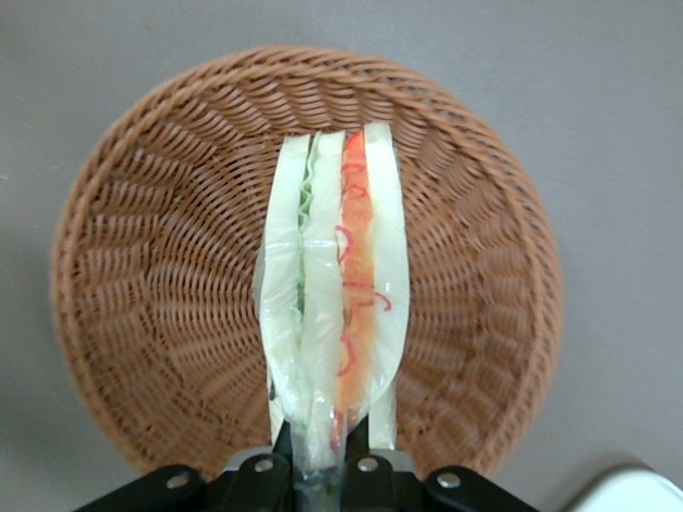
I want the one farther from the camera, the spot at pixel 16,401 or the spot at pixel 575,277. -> The spot at pixel 16,401.
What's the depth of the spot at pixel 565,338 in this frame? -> 12.7 inches.
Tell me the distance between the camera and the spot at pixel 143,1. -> 12.2 inches.
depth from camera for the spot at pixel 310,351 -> 5.6 inches.
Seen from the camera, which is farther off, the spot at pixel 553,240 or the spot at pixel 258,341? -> The spot at pixel 258,341.
